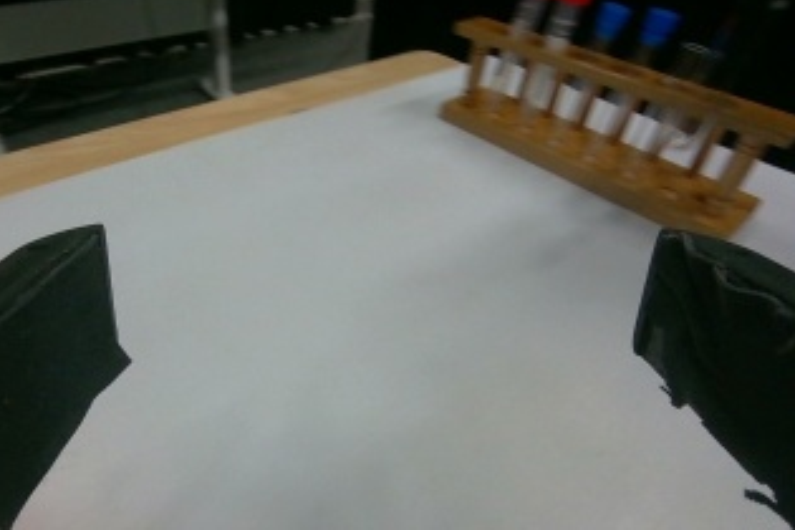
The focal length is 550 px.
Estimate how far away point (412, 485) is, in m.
0.223
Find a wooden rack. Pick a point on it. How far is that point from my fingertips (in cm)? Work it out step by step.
Where the fingertips would meet: pixel (369, 264), depth ≈ 11.4 cm
Wooden rack: pixel (692, 200), depth ≈ 38.0 cm
Ahead = object depth - fingertip depth = 38.0 - 11.4 = 26.6 cm
Right of the fingertips ≈ 24.8 cm
Down from the fingertips ≈ -2.7 cm
Distance = sqrt(ahead^2 + right^2 + down^2) = sqrt(26.6^2 + 24.8^2 + (-2.7)^2) = 36.5 cm
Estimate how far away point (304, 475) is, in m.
0.223
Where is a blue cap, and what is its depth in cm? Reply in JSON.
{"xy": [662, 18], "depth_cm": 35.1}
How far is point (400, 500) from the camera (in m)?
0.217
